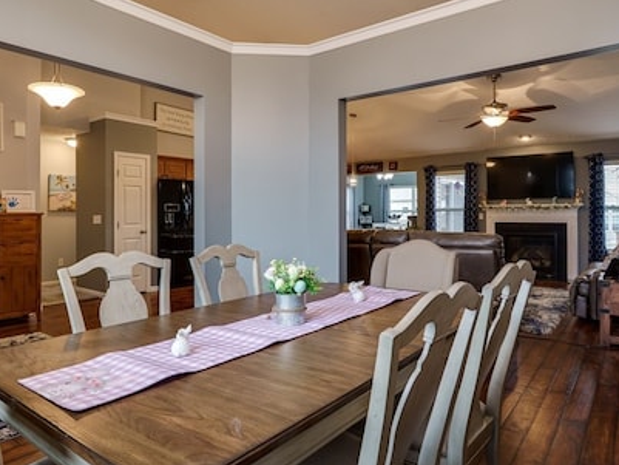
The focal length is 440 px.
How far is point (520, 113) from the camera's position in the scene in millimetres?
6131

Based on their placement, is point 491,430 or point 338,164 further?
point 338,164

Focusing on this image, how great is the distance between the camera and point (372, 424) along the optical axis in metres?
0.92

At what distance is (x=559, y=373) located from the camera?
11.0ft

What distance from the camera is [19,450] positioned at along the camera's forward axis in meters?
2.27

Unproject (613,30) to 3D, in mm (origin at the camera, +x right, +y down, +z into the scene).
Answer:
(1675, -1122, 2429)

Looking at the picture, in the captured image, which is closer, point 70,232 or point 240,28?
point 240,28

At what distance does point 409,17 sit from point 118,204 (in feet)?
15.6

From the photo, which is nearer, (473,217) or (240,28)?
(240,28)

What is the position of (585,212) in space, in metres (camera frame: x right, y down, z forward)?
(5.14, -0.40, 8.42)

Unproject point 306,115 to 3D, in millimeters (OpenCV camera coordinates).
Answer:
(-30, -1003, 3690)

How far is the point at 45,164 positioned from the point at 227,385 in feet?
25.1

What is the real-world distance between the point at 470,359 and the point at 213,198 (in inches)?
101

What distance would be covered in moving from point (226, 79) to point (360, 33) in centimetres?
114

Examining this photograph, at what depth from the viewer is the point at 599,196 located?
27.1ft

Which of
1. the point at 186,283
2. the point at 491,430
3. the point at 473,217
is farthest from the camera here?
the point at 473,217

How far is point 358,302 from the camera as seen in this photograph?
2.24 m

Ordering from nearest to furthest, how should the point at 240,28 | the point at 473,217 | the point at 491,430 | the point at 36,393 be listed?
the point at 36,393, the point at 491,430, the point at 240,28, the point at 473,217

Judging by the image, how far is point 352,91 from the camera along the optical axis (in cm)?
343

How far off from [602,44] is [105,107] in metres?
5.92

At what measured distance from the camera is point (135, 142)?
6378 millimetres

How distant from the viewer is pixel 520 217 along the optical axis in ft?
28.8

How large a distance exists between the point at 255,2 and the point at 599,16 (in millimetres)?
2779
